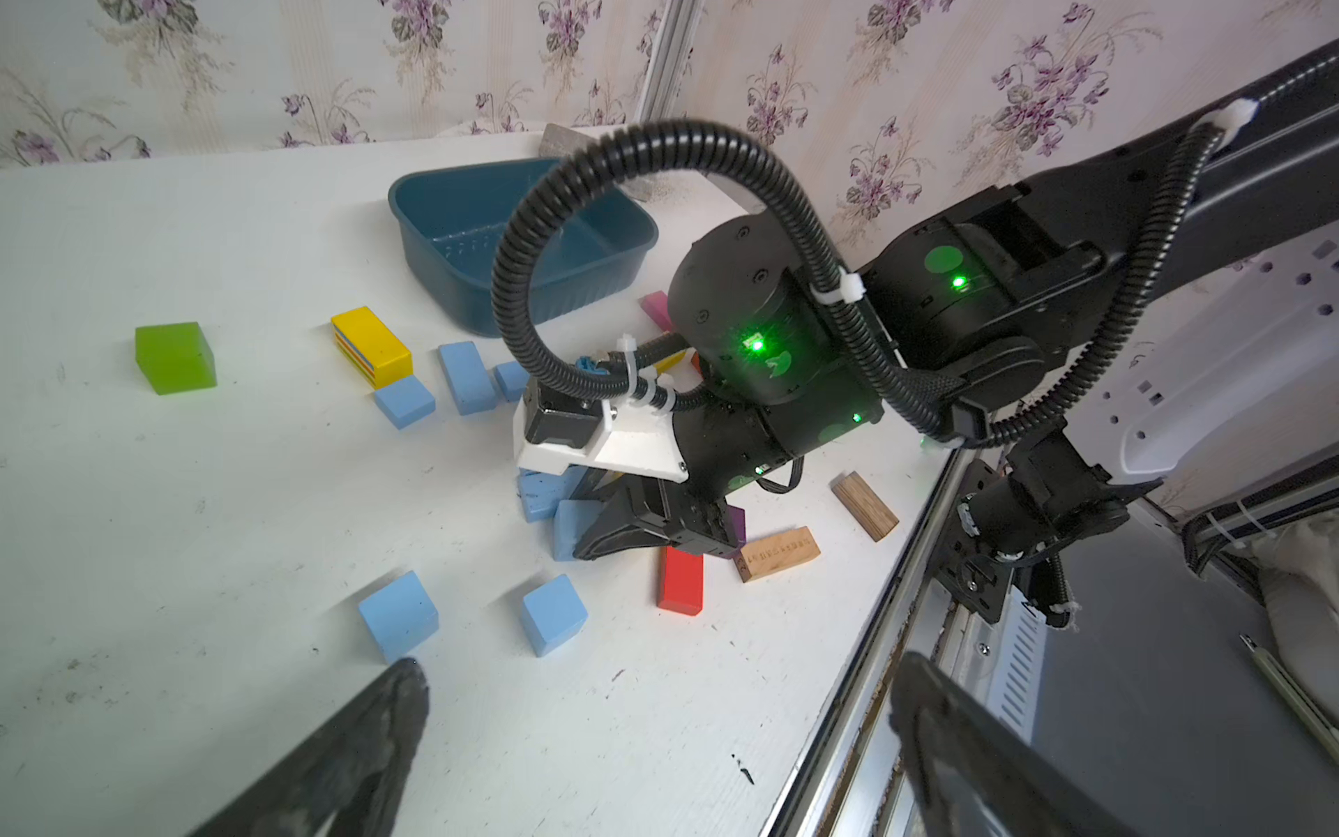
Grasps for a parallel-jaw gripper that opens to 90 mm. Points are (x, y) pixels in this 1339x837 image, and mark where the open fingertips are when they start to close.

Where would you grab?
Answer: [[508, 644], [589, 602]]

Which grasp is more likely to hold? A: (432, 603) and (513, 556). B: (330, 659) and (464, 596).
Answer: B

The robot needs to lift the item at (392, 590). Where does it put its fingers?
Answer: [[351, 656], [446, 594]]

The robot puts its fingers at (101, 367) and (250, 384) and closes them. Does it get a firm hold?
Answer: Yes

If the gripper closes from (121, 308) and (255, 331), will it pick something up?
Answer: No

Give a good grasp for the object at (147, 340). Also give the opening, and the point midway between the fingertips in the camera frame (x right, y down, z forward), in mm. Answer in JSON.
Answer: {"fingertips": [[128, 375], [235, 361]], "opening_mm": 53, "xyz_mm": [-321, -27, 316]}

